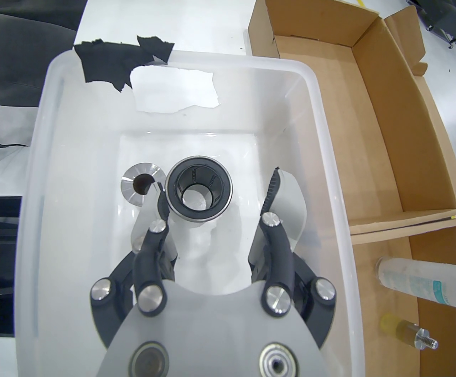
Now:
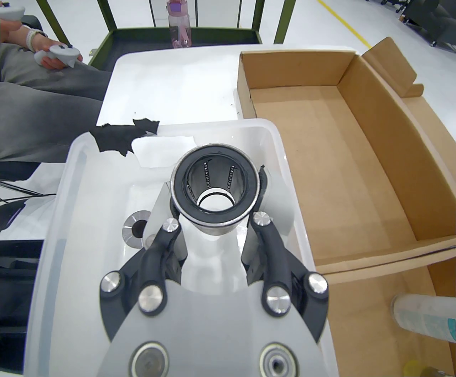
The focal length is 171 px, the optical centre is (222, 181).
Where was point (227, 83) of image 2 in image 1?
[235, 22]
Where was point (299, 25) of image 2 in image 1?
out of view
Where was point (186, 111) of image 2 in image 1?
[185, 48]
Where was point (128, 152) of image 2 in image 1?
[125, 86]
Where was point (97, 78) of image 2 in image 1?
[68, 0]
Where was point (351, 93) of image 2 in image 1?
[365, 58]
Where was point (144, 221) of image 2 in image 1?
[148, 175]
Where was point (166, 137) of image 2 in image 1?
[178, 70]
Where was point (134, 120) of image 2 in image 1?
[138, 38]
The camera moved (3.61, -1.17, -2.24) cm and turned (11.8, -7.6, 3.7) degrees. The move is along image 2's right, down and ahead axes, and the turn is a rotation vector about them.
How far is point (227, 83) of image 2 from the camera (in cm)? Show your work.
Match in image 1: (235, 22)
Lens distortion: too large to triangulate
Depth by eye ~ 33.9 cm
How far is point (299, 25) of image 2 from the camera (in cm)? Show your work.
Match in image 1: out of view, so can't triangulate
Depth by eye ~ 177.4 cm
